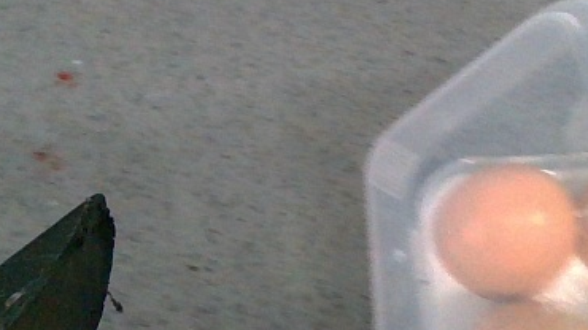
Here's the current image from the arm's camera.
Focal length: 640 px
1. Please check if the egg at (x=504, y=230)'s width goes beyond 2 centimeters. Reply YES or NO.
YES
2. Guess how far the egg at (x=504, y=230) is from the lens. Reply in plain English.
Measured from the camera, the egg at (x=504, y=230) is 18.0 centimeters away.
